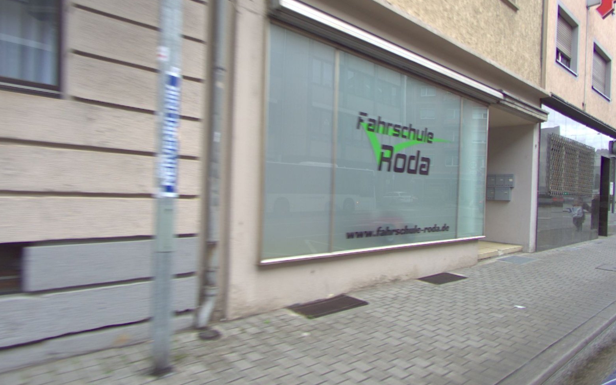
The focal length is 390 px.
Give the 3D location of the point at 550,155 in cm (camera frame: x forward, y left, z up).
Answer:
(1013, -614, 90)

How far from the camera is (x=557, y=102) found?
34.5 feet

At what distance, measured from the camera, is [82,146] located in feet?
10.2

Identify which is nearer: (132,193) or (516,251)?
(132,193)

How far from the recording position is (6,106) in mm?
2724

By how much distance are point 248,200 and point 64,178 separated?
1742 millimetres

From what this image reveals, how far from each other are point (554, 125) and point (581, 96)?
2.33 metres

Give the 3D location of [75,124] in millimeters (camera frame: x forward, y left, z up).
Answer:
(3024, 1837, 512)

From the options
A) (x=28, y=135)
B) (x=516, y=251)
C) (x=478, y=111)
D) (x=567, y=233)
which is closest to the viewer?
(x=28, y=135)

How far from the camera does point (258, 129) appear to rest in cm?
424

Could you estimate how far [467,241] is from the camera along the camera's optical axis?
24.6ft

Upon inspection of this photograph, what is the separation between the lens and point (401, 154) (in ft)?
19.4

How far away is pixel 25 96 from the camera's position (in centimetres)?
280

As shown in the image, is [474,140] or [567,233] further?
[567,233]

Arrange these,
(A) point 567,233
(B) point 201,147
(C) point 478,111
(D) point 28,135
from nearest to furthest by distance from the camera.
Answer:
(D) point 28,135
(B) point 201,147
(C) point 478,111
(A) point 567,233

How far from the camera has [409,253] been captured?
6234 mm

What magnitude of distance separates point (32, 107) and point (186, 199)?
1.40m

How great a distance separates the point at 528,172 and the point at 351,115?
6436 mm

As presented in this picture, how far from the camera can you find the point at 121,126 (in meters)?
3.26

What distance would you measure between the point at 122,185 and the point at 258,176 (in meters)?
1.42

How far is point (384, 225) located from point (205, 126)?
3057mm

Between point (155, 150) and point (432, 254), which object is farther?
point (432, 254)

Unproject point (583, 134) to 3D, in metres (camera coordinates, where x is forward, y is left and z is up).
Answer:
(12.26, -8.41, 1.71)
